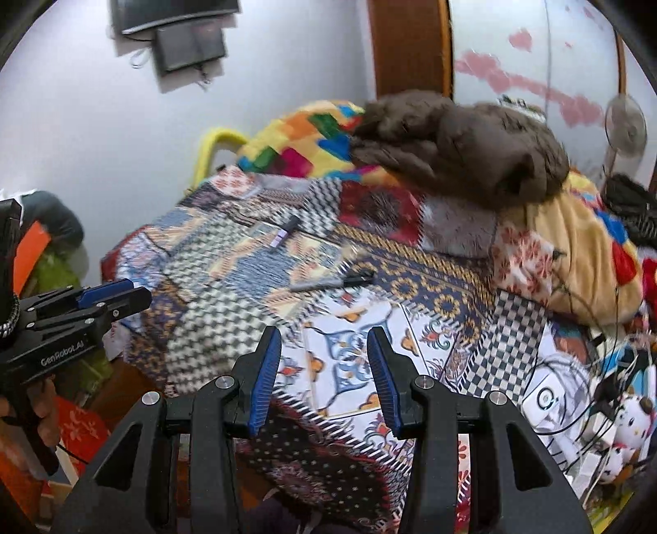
(1) What is the distance between the camera and the black-and-silver marker pen seen at (333, 282)?
Options: 17cm | 26cm | 40cm | 62cm
Solution: 40cm
(2) Can you tell how far the small purple tube seen at (283, 235) is from the camera?
Options: 48cm | 31cm
Solution: 48cm
(3) How far back from the lens is the spot at (315, 227)?
Options: 51cm | 82cm | 31cm
Solution: 51cm
(4) i need the depth for the spot at (459, 150)
Options: 70cm | 49cm | 34cm | 100cm
Solution: 34cm
